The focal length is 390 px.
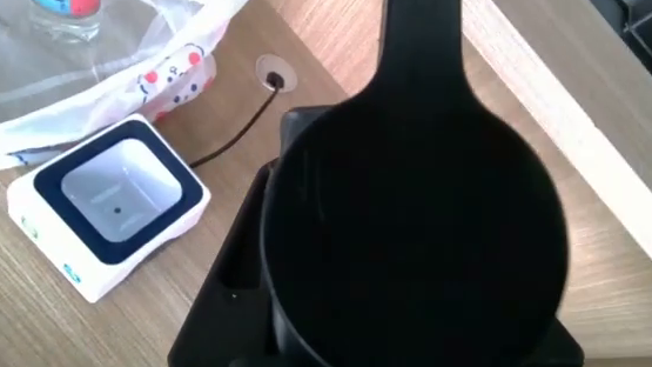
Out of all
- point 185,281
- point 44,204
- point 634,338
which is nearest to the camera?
point 44,204

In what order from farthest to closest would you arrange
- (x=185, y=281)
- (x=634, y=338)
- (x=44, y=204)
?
(x=634, y=338), (x=185, y=281), (x=44, y=204)

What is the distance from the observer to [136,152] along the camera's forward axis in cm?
27.9

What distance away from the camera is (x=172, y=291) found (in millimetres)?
309

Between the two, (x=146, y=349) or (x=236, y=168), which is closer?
(x=146, y=349)

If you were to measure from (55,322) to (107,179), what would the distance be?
10.9cm

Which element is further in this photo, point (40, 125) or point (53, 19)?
point (53, 19)

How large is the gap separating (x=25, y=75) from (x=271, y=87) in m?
0.23

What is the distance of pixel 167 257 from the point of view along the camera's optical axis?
32.0 cm

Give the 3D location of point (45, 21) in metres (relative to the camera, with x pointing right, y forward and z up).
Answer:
(-0.242, 0.321, 0.139)

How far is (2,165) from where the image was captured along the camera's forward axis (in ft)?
0.82

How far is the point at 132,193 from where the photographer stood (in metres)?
0.27

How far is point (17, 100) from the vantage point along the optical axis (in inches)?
11.23

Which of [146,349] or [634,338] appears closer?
[146,349]

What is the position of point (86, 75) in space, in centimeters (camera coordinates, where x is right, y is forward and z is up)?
(-20.6, 32.2, 9.3)

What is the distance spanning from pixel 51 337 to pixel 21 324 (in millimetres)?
21

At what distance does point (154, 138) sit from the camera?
0.966ft

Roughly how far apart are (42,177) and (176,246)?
0.385 ft

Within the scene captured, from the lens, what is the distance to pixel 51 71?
1.017ft

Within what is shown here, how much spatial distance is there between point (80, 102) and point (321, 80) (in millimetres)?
283

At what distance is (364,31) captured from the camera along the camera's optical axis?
41.7cm

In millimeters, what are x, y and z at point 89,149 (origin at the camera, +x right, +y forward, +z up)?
(-165, 261, 23)

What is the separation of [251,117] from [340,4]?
6.06 inches
